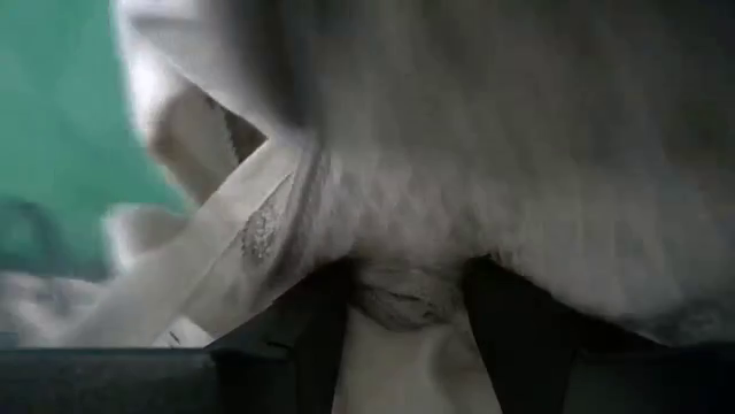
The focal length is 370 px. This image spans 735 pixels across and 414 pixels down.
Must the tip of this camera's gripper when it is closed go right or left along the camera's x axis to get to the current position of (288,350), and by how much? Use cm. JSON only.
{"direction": "left", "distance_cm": 2.3}

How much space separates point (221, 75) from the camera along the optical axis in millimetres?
99

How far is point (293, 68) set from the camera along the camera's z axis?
9.6 centimetres

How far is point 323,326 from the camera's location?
0.073 meters

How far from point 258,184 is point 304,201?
0.014 metres

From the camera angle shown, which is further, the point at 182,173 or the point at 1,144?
the point at 1,144

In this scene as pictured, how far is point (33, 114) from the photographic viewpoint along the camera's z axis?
0.592 feet

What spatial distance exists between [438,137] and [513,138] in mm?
19

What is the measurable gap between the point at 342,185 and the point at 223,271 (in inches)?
1.51

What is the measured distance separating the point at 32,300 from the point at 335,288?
8.22 inches

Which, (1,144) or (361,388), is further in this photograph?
(1,144)

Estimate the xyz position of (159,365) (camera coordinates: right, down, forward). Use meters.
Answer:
(-0.020, 0.015, 0.035)

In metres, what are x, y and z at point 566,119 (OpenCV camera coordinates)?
(0.048, -0.022, 0.091)

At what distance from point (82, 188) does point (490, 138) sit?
0.669 ft

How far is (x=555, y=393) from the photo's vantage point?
0.062 meters

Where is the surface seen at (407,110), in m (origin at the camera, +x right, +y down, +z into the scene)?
(0.009, -0.025, 0.092)

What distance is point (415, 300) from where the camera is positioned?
0.328 feet

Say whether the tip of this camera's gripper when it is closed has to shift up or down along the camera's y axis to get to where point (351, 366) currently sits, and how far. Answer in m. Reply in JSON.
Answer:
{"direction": "down", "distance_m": 0.021}

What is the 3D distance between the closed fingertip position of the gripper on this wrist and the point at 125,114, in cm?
15.9

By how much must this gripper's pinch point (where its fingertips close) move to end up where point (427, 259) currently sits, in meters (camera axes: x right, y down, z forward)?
(0.005, -0.006, -0.011)

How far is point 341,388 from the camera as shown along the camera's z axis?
0.304 feet

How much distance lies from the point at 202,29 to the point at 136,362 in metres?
0.091

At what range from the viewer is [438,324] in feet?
0.334

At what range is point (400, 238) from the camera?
96mm
